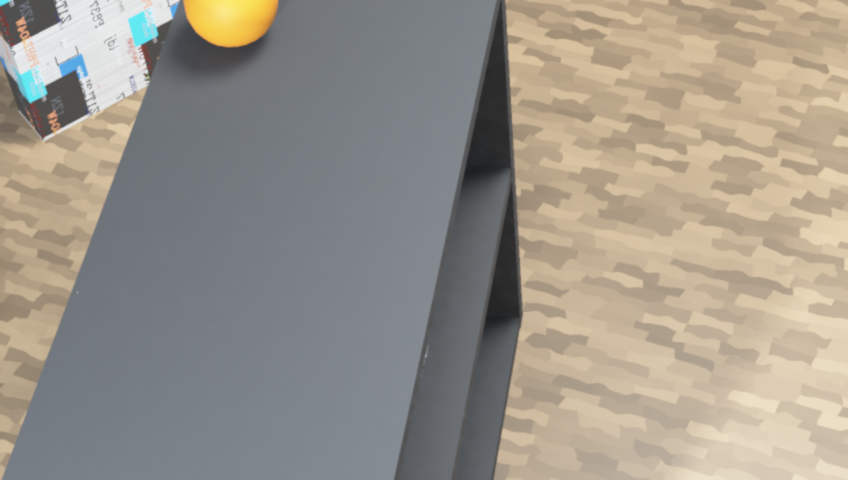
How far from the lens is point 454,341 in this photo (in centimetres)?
134.4

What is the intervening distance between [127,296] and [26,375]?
51.5cm

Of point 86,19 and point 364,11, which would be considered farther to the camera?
point 86,19

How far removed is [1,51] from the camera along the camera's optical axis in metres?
1.749

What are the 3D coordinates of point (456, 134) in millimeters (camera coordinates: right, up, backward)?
(22, 70, -1207)

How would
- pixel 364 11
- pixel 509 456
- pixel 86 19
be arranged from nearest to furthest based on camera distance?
pixel 364 11
pixel 509 456
pixel 86 19

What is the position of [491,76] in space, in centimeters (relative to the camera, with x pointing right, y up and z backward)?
(5.1, 12.3, -137.1)

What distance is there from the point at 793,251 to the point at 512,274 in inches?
10.77

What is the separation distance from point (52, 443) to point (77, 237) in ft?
2.184

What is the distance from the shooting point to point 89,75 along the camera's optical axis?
1784mm

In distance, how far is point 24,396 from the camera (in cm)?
160.4

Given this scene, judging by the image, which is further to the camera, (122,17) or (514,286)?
(122,17)

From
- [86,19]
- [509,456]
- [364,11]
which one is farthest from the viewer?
[86,19]

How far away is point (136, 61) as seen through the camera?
1810 millimetres

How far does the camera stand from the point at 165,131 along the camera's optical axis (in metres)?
1.229

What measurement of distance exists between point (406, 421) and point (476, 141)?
0.413 metres

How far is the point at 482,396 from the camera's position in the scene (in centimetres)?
154.9

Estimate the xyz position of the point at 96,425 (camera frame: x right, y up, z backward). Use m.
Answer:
(-0.194, -0.110, -1.079)

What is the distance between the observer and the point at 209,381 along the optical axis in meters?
1.093

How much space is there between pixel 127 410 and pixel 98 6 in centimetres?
74.0

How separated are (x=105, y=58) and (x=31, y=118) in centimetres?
9.5

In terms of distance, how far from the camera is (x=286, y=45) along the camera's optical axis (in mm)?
1273

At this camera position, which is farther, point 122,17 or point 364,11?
point 122,17
